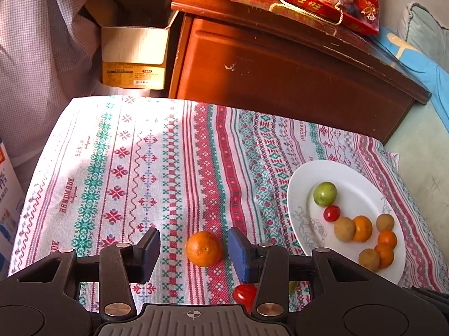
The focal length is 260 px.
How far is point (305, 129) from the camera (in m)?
0.391
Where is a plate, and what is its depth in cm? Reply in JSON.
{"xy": [302, 196], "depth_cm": 29.5}
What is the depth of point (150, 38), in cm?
42.5
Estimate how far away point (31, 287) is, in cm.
6.3
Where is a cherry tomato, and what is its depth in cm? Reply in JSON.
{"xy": [243, 294], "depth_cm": 20.0}
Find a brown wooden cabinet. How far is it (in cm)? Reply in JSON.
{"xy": [281, 70], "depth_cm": 34.3}
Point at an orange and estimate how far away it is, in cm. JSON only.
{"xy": [204, 248], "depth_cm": 21.2}
